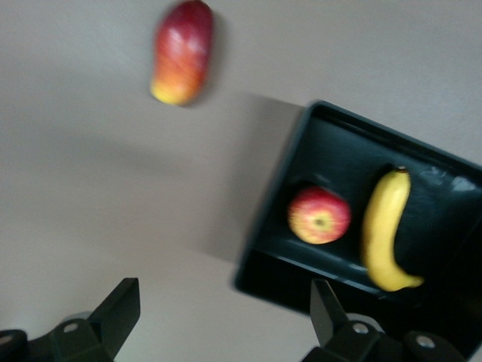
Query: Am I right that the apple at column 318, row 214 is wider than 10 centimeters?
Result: No.
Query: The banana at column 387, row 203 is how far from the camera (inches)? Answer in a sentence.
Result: Relative to the camera, the banana at column 387, row 203 sits at a depth of 15.0 inches.
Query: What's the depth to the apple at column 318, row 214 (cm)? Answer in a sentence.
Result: The apple at column 318, row 214 has a depth from the camera of 35.6 centimeters.
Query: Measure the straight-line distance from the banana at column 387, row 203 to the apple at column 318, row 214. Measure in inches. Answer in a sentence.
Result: A straight line from the banana at column 387, row 203 to the apple at column 318, row 214 would be 4.0 inches long.
